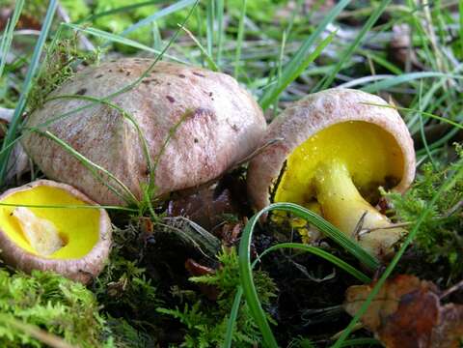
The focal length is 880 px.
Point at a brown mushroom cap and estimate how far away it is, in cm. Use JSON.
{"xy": [156, 116], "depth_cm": 26.5}
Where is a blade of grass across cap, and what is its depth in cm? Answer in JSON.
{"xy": [95, 169], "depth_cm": 25.9}
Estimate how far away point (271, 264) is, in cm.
26.2
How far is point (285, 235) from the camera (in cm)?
27.1
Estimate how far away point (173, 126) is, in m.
0.264
